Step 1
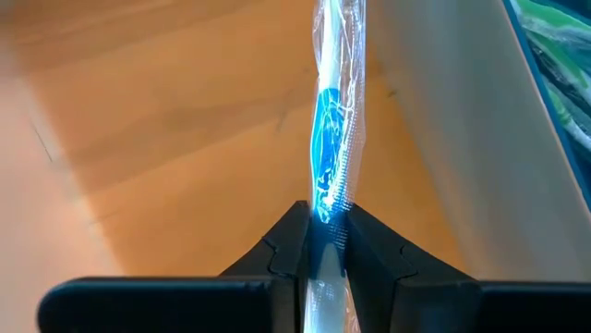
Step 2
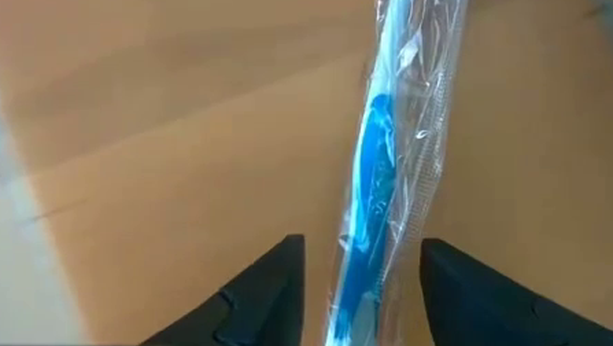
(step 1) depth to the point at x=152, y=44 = 14.1 cm
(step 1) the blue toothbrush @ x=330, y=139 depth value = 9.8 cm
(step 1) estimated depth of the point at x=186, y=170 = 14.2 cm
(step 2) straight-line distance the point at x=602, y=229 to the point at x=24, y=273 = 15.7 cm
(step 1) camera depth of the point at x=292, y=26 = 15.9 cm
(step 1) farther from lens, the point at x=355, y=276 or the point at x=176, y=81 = the point at x=176, y=81
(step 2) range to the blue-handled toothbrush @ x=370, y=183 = 11.6 cm
